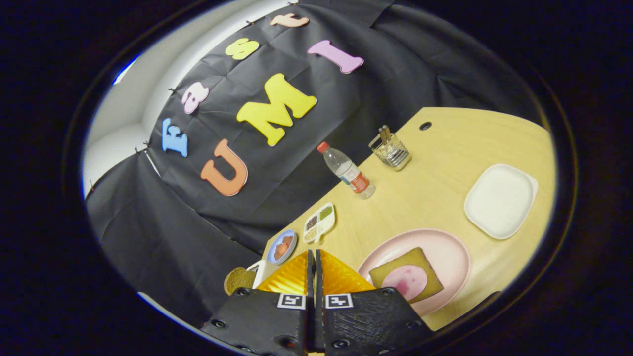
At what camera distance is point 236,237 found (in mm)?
882

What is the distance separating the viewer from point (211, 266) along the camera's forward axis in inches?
25.91

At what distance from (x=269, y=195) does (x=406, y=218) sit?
28.06 inches

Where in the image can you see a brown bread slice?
[420, 264]

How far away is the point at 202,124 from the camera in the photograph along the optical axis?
0.687 m

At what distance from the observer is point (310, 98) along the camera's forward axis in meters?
0.691

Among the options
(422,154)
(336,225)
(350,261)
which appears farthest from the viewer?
(336,225)

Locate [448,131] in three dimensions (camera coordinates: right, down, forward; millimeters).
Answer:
(426, -188, 374)

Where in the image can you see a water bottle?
(347, 170)

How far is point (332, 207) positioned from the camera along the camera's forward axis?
23.42 inches

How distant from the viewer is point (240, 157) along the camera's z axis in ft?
2.550

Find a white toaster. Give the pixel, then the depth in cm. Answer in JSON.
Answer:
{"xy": [262, 271], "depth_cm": 25.3}

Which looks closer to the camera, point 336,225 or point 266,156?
point 336,225

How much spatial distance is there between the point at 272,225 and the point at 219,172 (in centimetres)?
48.4

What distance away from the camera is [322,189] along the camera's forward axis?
0.852 meters

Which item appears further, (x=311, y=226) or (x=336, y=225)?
(x=311, y=226)

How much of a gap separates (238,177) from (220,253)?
1.883 feet

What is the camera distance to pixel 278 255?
58.0 cm

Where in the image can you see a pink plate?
[447,249]

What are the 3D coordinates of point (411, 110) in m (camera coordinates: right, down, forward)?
(0.509, -0.454, 0.709)

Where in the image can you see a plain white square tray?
[500, 200]

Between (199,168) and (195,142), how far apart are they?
0.192 m
